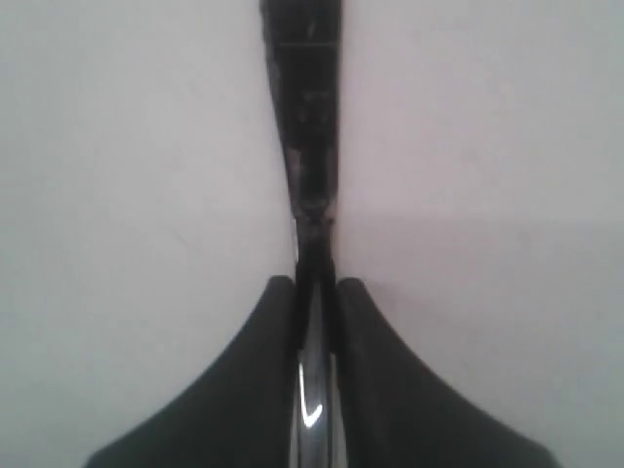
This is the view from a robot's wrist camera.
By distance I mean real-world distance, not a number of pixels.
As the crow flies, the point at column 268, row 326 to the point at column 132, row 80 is 3 inches.
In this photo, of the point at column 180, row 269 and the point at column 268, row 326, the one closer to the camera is the point at column 268, row 326.
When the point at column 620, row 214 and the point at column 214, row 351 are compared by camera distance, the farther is the point at column 214, row 351.
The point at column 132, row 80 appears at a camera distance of 5 inches.
